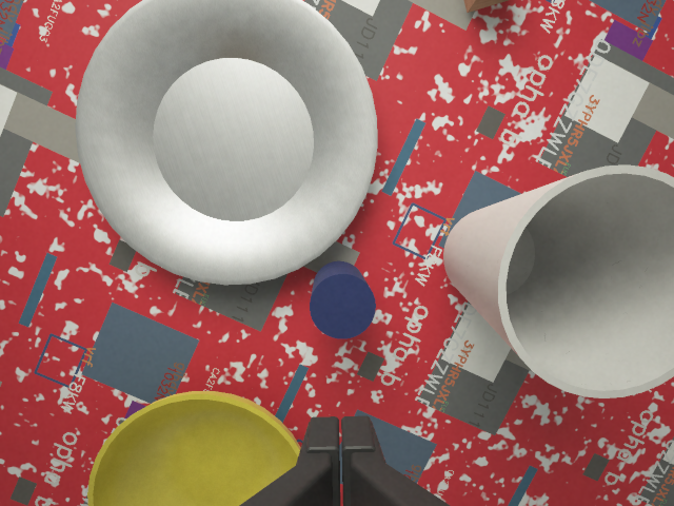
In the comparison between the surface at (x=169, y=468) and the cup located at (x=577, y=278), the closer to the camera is the cup located at (x=577, y=278).
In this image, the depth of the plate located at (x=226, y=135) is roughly 226 mm.
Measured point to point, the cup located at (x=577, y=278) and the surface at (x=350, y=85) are 163 mm apart.
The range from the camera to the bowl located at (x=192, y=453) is 245 mm.
